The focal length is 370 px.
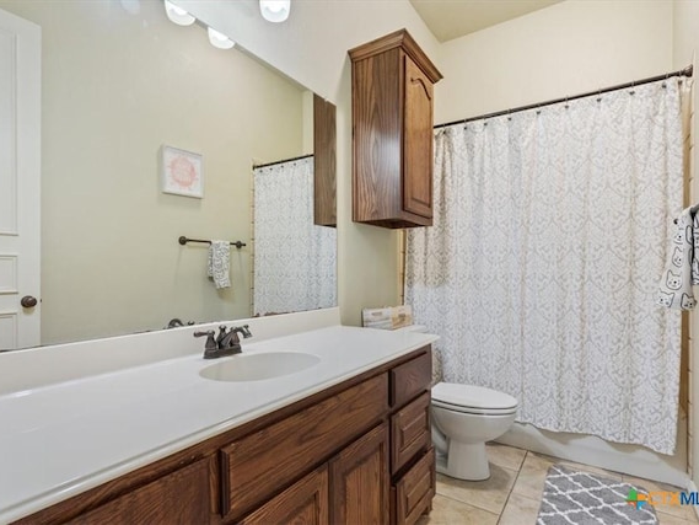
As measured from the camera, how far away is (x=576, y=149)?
2197 millimetres

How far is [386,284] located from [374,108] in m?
1.04

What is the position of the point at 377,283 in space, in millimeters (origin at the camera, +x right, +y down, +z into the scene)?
(167, 126, 2267)

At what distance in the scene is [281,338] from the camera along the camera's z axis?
4.97 ft

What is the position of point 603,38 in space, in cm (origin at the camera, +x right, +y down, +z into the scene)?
(160, -141, 242)

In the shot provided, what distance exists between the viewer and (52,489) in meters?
0.46

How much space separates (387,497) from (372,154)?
1.50 metres

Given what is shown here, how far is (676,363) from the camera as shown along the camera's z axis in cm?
192

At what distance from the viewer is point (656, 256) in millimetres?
1995

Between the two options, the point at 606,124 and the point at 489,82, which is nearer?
the point at 606,124

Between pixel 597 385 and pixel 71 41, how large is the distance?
2721mm

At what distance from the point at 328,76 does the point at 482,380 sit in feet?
6.61

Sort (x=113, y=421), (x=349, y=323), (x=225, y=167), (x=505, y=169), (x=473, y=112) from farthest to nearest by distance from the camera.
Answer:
(x=473, y=112)
(x=505, y=169)
(x=349, y=323)
(x=225, y=167)
(x=113, y=421)

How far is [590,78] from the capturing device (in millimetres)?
2456

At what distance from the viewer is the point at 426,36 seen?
2.80 meters

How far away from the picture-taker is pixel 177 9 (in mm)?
1190

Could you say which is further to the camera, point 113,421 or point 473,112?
point 473,112

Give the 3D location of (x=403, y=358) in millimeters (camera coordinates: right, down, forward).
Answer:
(197, 353, 1386)

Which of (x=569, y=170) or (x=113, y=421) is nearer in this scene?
(x=113, y=421)

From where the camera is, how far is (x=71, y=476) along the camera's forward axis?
492 millimetres

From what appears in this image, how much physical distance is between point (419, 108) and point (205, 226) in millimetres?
1369

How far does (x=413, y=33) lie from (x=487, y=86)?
0.67m

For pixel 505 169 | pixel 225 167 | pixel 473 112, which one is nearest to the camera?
pixel 225 167
